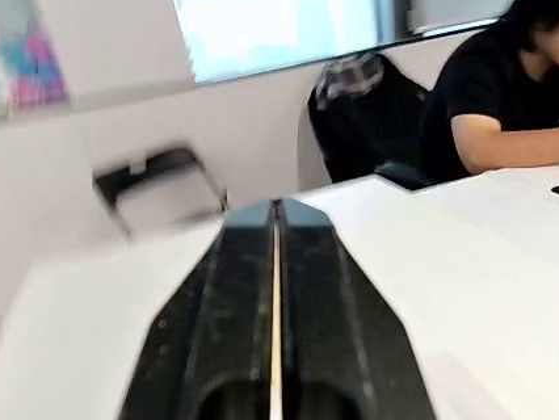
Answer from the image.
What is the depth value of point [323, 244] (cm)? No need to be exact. 7cm
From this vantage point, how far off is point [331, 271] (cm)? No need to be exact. 7cm
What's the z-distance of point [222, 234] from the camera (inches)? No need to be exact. 3in
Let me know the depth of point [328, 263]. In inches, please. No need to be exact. 3in
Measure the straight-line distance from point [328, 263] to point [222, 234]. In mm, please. 21mm
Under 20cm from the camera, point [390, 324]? yes
